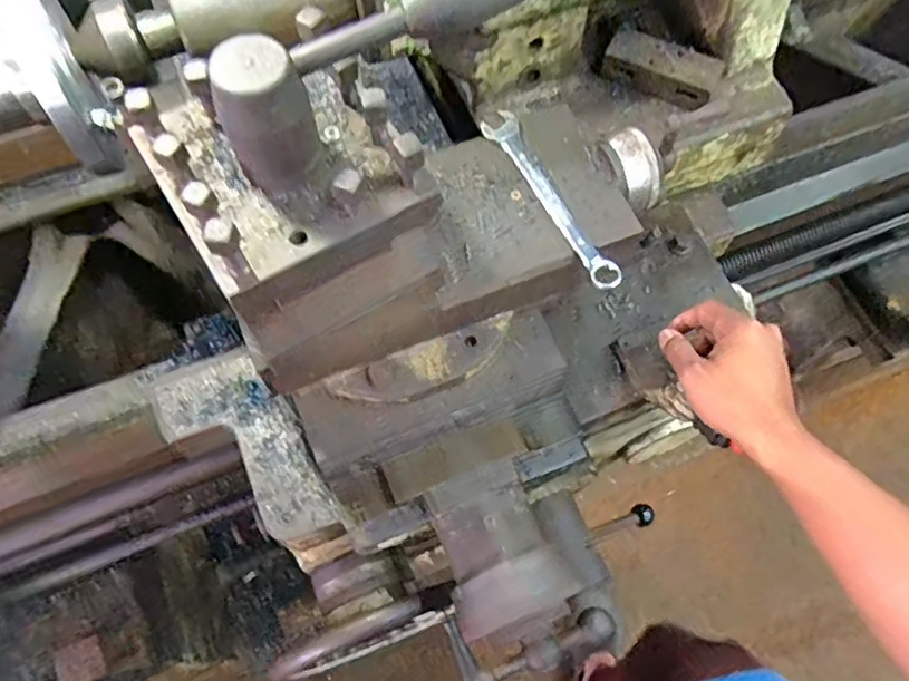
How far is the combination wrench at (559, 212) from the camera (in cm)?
53.3
